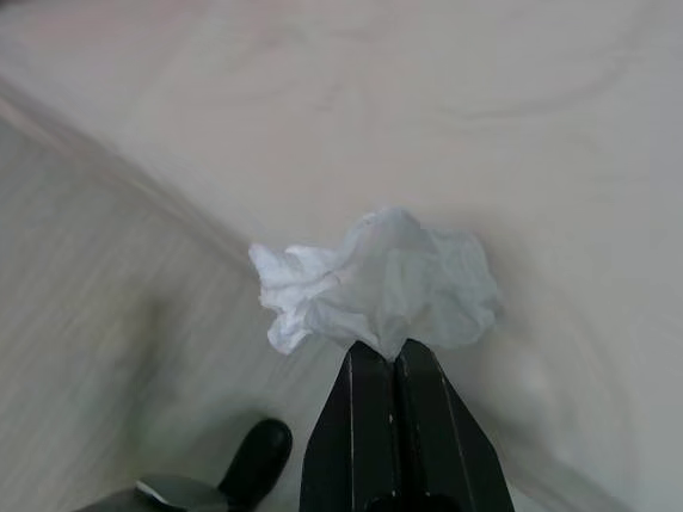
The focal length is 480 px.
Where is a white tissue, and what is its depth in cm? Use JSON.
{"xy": [400, 281], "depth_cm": 10.3}
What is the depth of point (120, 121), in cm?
33.7
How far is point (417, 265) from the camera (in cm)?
10.6
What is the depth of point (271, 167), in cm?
29.0
